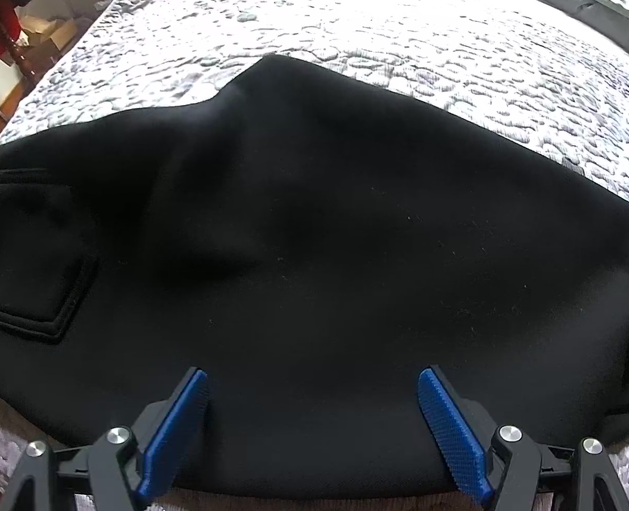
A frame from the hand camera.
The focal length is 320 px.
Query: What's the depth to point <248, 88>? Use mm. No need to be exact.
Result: roughly 157 mm
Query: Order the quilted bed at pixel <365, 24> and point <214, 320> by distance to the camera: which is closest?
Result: point <214, 320>
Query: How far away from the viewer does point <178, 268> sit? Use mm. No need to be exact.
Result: roughly 131 mm
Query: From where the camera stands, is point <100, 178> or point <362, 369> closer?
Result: point <362, 369>
